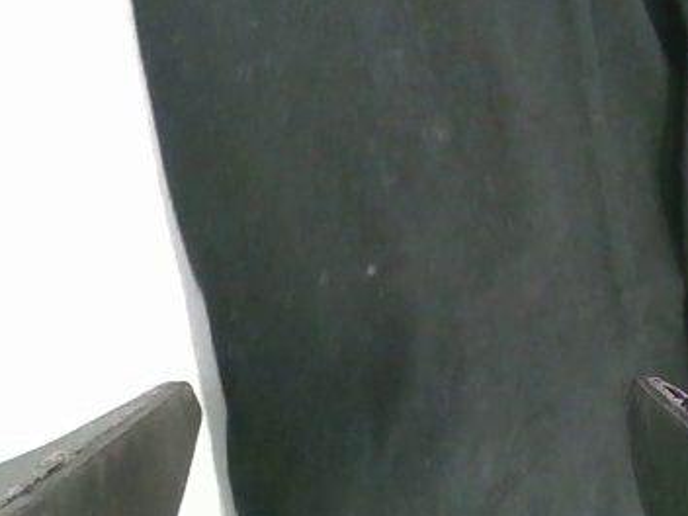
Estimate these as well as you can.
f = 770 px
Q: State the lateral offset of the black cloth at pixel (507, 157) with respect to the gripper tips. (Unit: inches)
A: Right by 1.2 inches.
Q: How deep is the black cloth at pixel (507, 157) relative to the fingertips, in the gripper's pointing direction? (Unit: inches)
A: 3.1 inches.
